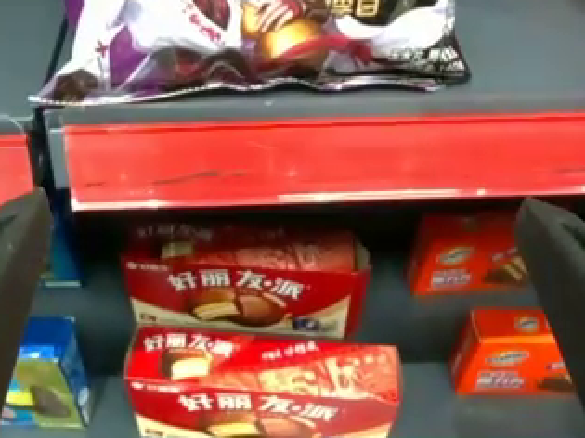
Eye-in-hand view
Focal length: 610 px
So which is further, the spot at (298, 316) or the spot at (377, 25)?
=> The spot at (298, 316) is deeper.
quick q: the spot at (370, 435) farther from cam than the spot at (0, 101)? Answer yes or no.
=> yes
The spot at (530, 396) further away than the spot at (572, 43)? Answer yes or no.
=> yes
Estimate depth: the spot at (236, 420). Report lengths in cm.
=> Maybe 58.7 centimeters.
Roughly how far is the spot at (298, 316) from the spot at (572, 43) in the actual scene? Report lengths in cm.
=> Straight line: 41.8 centimeters.
